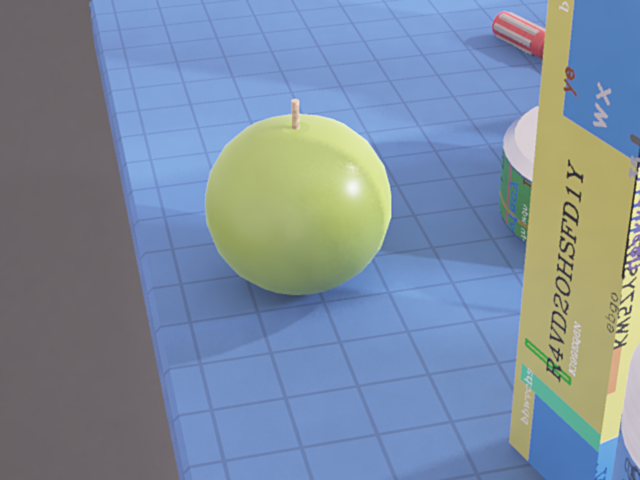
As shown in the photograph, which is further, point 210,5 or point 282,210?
point 210,5

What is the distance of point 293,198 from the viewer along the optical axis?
0.403m

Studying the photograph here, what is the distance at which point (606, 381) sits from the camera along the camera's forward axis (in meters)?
0.317

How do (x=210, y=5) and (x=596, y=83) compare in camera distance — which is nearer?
(x=596, y=83)

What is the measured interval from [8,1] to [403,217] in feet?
8.496

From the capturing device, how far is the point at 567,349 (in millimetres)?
329

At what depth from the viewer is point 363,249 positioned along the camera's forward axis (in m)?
0.418

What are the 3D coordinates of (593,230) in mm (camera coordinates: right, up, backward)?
(67, 2, -304)

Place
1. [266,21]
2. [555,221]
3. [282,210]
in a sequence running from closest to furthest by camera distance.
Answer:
[555,221] < [282,210] < [266,21]

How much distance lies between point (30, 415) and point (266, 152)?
1329 mm

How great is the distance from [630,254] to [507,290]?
0.480 feet

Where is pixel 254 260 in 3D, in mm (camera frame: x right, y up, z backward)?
(-22, -7, -413)

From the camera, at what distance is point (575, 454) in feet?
1.116

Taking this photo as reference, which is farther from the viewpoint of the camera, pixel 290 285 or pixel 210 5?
pixel 210 5

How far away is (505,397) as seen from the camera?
0.392m

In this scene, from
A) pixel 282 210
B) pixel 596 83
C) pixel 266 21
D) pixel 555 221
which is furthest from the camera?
pixel 266 21

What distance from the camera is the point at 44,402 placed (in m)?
1.681

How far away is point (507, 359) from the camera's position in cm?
40.8

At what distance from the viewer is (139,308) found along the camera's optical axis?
186.0 centimetres

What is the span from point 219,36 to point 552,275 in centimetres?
34.7

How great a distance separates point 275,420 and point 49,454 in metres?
1.274

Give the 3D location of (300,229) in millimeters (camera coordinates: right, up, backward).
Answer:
(-6, 3, -404)

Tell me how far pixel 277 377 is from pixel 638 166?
0.526 ft
